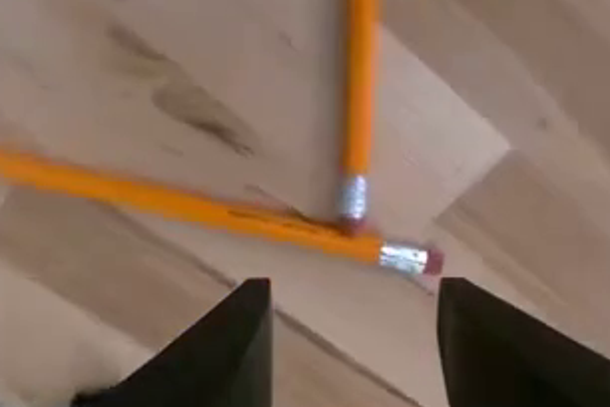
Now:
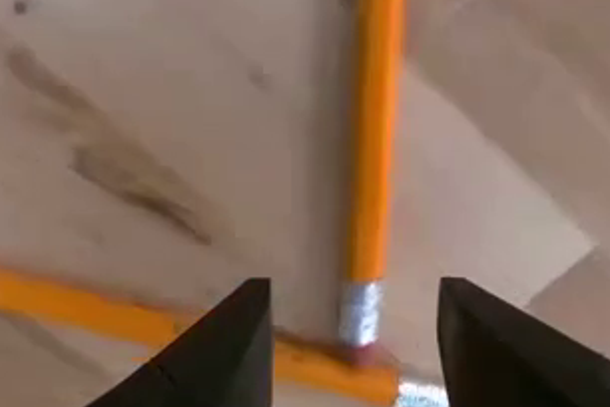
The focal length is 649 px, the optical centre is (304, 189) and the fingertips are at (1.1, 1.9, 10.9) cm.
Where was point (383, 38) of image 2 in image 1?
[364, 9]
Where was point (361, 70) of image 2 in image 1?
[351, 30]
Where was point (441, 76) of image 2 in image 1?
[404, 33]
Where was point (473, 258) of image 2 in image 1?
[431, 157]
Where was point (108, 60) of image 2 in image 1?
[178, 28]
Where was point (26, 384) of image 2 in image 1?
[123, 258]
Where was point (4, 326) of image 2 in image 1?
[106, 215]
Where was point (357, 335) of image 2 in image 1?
[351, 210]
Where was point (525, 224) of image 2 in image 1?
[464, 133]
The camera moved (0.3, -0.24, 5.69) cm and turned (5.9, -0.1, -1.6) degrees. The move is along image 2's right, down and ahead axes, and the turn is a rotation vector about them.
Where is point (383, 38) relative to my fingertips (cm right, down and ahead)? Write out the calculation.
In image 1: (364, 9)
Lens distortion: small
With the camera's turn undone = (364, 9) rotated by (-5.9, 0.1, 1.6) degrees = (368, 81)
Shift in y = 81 - 38 = 43 px
Pixels from centre = 81 - 189 = -108 px
Depth = (focal length * move down - pixels from centre * move ahead) / shift = (649 * (-0.24) - (-108) * 5.69) / 43 = (-155.76 - (-614.52)) / 43 = 458.76 / 43 = 10.7 cm
Right of the camera = (x - centre x) * depth / focal length = (383 - 304) * 10.7 / 649 = 1.3 cm
Down from the camera = (y - centre y) * depth / focal length = (38 - 189) * 10.7 / 649 = -2.5 cm
Offset = (right, down, depth) - fingertips = (1.3, -2.5, 10.7) - (1.1, 1.9, 10.9) = (0.2, -4.4, -0.2) cm
Between the fingers? no
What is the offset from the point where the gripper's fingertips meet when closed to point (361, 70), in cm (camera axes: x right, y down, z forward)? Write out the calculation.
In image 1: (351, 30)
Lens distortion: small
With the camera's turn undone = (351, 30) rotated by (-5.9, 0.1, 1.6) degrees = (355, 101)
Shift in y = 101 - 70 = 31 px
Pixels from centre = 101 - 189 = -88 px
Depth = (focal length * move down - pixels from centre * move ahead) / shift = (649 * (-0.24) - (-88) * 5.69) / 31 = (-155.76 - (-500.72)) / 31 = 344.96 / 31 = 11.1 cm
Right of the camera = (x - centre x) * depth / focal length = (361 - 304) * 11.1 / 649 = 1.0 cm
Down from the camera = (y - centre y) * depth / focal length = (70 - 189) * 11.1 / 649 = -2.0 cm
Offset = (right, down, depth) - fingertips = (1.0, -2.0, 11.1) - (1.1, 1.9, 10.9) = (-0.1, -3.9, 0.2) cm
Between the fingers? no
